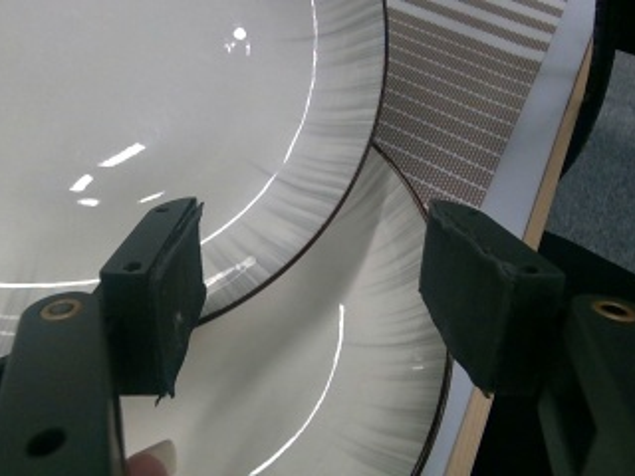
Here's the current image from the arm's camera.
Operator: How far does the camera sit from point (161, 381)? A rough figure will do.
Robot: Somewhere near 0.08 meters.
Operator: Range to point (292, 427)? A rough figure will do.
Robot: It's 0.13 meters away.
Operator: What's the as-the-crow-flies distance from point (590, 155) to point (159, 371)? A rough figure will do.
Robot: ~1.41 meters
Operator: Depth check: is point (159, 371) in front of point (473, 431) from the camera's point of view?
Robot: yes
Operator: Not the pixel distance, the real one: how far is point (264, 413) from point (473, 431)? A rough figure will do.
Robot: They're about 0.07 meters apart.
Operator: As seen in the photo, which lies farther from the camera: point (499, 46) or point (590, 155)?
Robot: I'd go with point (590, 155).
